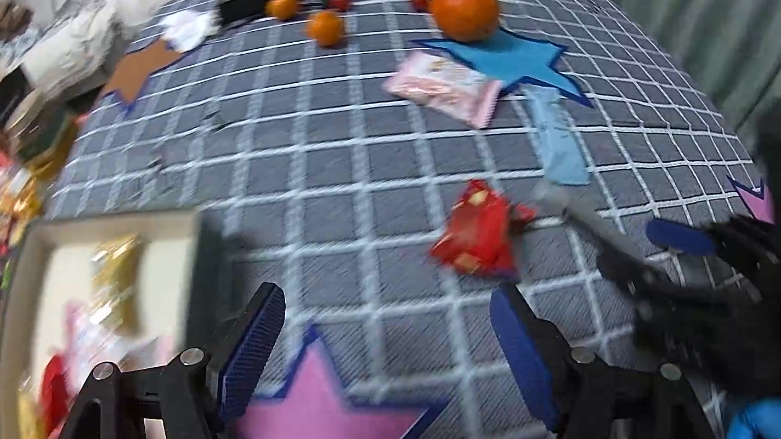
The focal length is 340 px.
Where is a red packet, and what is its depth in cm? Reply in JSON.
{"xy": [477, 235], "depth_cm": 16.5}
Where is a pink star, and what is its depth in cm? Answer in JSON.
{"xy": [318, 435], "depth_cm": 13.2}
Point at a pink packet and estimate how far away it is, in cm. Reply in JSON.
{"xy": [442, 87], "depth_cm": 23.8}
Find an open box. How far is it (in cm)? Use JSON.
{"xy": [115, 224], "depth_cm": 16.9}
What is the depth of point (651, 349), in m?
0.143
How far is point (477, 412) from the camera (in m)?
0.137
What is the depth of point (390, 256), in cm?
18.4
